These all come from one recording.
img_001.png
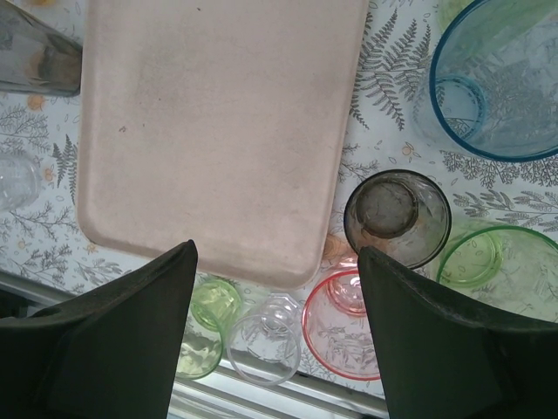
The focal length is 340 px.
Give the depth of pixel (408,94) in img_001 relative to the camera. It's about 30.0 centimetres away.
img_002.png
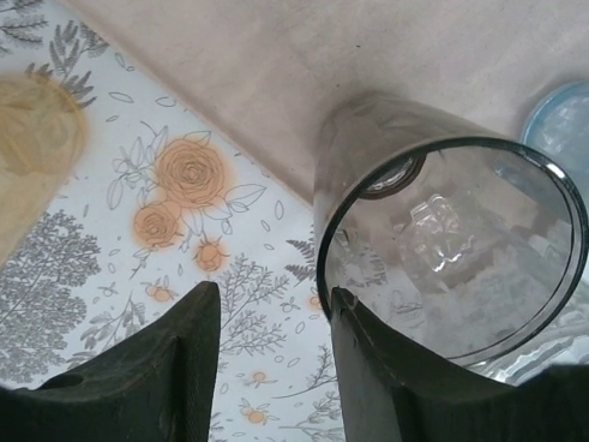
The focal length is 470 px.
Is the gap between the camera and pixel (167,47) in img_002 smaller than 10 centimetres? No.
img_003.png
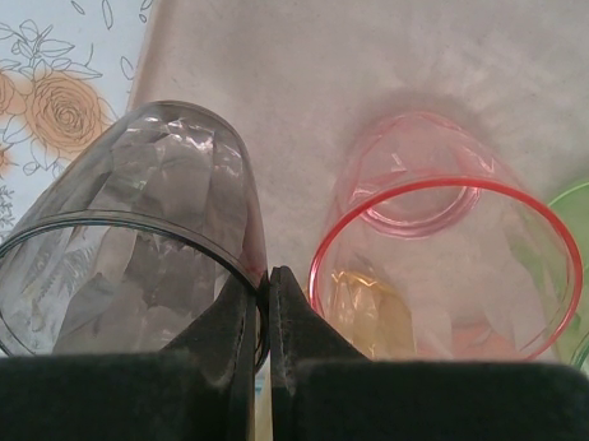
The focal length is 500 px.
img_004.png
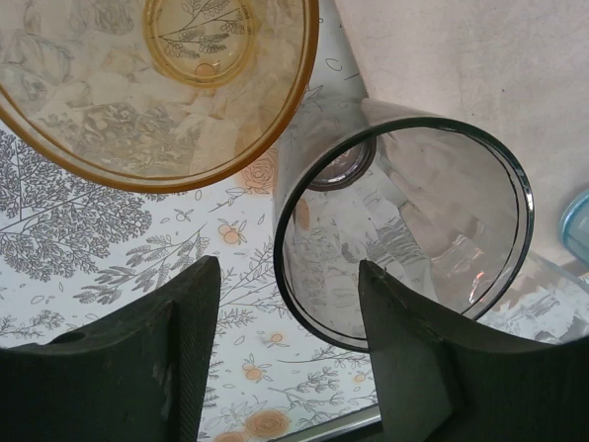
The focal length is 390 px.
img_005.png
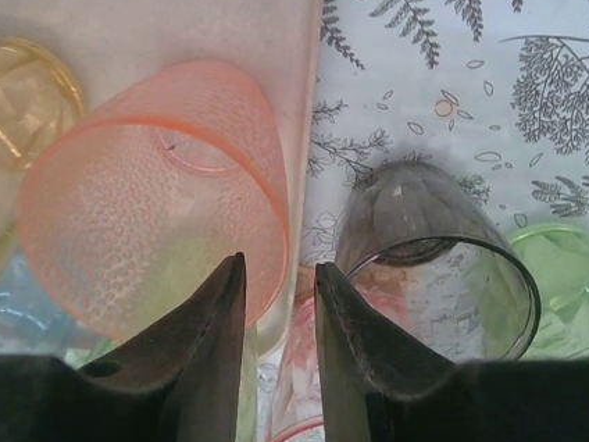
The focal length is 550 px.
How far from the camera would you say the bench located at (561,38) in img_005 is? That's 21.5 centimetres.
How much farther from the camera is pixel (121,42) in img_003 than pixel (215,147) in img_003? Looks like 5.7 centimetres.
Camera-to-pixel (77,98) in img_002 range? That's 25.5 centimetres.
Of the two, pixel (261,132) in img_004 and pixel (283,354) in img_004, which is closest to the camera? That would be pixel (261,132) in img_004.
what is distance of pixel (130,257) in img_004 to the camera Estimated at 26.5 centimetres.
